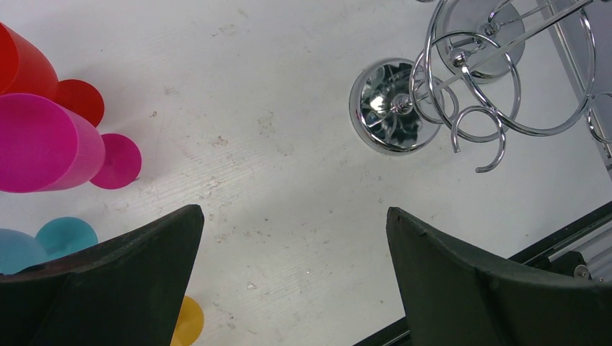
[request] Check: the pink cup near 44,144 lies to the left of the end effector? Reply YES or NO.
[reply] YES
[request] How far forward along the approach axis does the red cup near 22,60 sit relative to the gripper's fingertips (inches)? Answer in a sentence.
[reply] The red cup near 22,60 lies ahead of the gripper tips, along the gripper axis, by 6.1 inches.
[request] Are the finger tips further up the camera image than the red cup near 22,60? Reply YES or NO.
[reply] NO.
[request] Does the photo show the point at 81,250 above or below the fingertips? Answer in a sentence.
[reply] The point at 81,250 appears below the fingertips in the photo.
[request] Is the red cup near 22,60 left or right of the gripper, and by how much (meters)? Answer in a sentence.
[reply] Measured sideways from the fingers, the position of the red cup near 22,60 is 0.232 meters to the left.
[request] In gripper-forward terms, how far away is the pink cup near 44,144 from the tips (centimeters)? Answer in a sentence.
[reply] The approach depth from the fingertips to the pink cup near 44,144 is about 10.1 centimeters.
